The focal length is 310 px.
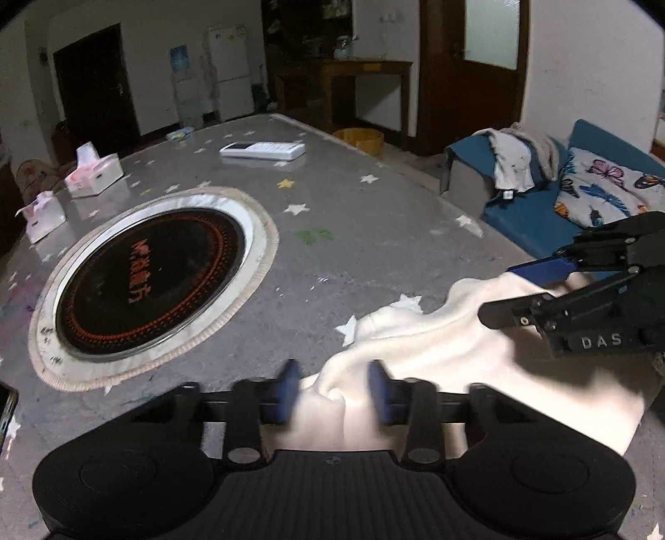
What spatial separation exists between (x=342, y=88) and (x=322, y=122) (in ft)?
3.579

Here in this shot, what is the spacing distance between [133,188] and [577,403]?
0.635 meters

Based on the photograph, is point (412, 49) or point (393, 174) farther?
point (412, 49)

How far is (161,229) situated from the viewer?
0.326 metres

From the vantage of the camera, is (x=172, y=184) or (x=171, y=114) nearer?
(x=172, y=184)

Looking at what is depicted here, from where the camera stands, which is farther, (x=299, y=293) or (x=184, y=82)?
(x=184, y=82)

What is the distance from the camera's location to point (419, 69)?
1.732 m

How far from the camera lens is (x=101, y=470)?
0.143 ft

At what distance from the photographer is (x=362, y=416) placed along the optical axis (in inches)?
5.30

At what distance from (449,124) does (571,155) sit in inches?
48.90

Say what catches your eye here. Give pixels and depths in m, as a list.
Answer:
- cream garment [470,357]: 0.156 m
- star-patterned worktop [358,233]: 0.287 m

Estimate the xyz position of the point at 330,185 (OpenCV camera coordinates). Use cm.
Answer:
(-0.5, -13.1, 36.5)

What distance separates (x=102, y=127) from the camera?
112.99 inches

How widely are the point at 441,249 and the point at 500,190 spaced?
0.761m

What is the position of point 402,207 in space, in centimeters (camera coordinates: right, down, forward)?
(7.4, -9.3, 32.1)

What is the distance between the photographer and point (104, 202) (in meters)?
0.415

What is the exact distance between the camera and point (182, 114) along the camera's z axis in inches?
135.76

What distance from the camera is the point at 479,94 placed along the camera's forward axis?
165.5 centimetres
